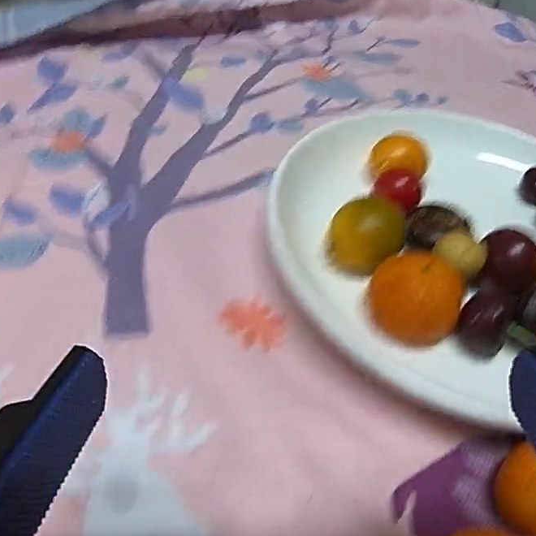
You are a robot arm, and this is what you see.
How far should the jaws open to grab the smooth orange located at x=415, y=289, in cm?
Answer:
Somewhere near 4.3 centimetres.
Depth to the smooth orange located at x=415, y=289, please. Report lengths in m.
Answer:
0.212 metres, roughly.
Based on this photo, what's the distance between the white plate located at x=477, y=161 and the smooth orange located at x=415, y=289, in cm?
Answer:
That's roughly 17.7 centimetres.
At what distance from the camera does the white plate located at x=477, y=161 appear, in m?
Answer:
About 0.354 metres.
